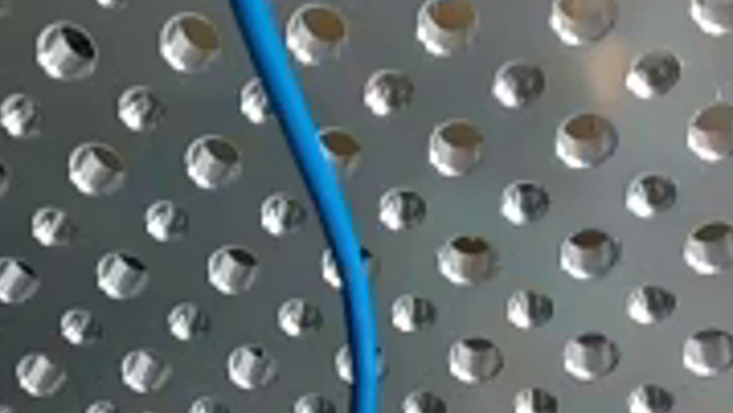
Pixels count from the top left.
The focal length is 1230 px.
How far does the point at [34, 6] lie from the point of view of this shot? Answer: 19.5 cm
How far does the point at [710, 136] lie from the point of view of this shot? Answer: 19.7 cm
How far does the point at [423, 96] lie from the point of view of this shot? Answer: 19.5 cm
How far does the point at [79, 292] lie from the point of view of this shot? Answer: 21.7 cm
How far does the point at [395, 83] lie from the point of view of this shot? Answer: 19.7 cm
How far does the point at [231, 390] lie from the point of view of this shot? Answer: 22.3 cm
